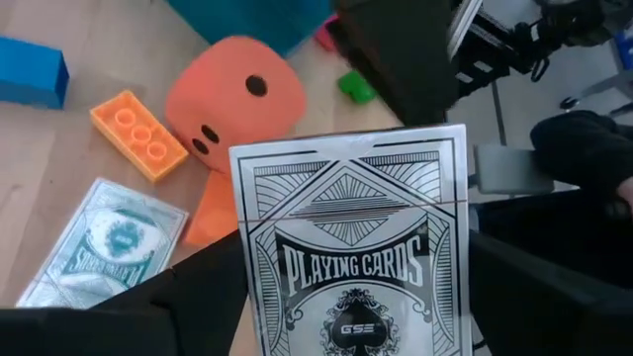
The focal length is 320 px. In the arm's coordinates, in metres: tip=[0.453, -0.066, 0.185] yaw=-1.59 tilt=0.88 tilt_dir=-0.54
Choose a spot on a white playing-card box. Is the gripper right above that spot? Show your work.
White playing-card box: pixel (352, 237)
Spot straight below the gripper: (348, 237)
Error right in the picture ~ -0.012 m
Error up in the picture ~ -0.004 m
Picture right, in the arm's axes = (cos(yaw), sin(yaw)) = (cos(-1.59), sin(-1.59)) = (-0.019, -1.000)
Picture up, in the arm's axes = (-sin(yaw), cos(yaw)) = (1.000, -0.019)
Move = error right * picture right + error up * picture up = -0.012 * (-0.019, -1.000) + (-0.004) * (1.000, -0.019) = (-0.004, 0.012) m
Target = tip + move = (0.453, -0.066) + (-0.004, 0.012) = (0.449, -0.054) m
Distance to move = sqrt((-0.004)**2 + 0.012**2) = 0.013 m
Lined up (within 0.02 m)? 0.013 < 0.02, so yes
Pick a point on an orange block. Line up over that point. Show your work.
Orange block: pixel (138, 133)
Spot straight below the gripper: (348, 237)
Error right in the picture ~ -0.074 m
Error up in the picture ~ 0.099 m
Picture right, in the arm's axes = (cos(yaw), sin(yaw)) = (cos(-1.59), sin(-1.59)) = (-0.019, -1.000)
Picture up, in the arm's axes = (-sin(yaw), cos(yaw)) = (1.000, -0.019)
Move = error right * picture right + error up * picture up = -0.074 * (-0.019, -1.000) + 0.099 * (1.000, -0.019) = (0.100, 0.072) m
Target = tip + move = (0.453, -0.066) + (0.100, 0.072) = (0.553, 0.006) m
Distance to move = sqrt(0.100**2 + 0.072**2) = 0.123 m
Lined up before moving (within 0.02 m)? 0.123 >= 0.02, so no
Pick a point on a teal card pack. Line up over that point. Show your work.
Teal card pack: pixel (104, 246)
Spot straight below the gripper: (348, 237)
Error right in the picture ~ -0.078 m
Error up in the picture ~ 0.015 m, after correcting for the viewing angle (in raw pixels, the point is below the landing spot)
Picture right, in the arm's axes = (cos(yaw), sin(yaw)) = (cos(-1.59), sin(-1.59)) = (-0.019, -1.000)
Picture up, in the arm's axes = (-sin(yaw), cos(yaw)) = (1.000, -0.019)
Move = error right * picture right + error up * picture up = -0.078 * (-0.019, -1.000) + 0.015 * (1.000, -0.019) = (0.016, 0.078) m
Target = tip + move = (0.453, -0.066) + (0.016, 0.078) = (0.469, 0.012) m
Distance to move = sqrt(0.016**2 + 0.078**2) = 0.080 m
Lined up before moving (within 0.02 m)? 0.080 >= 0.02, so no
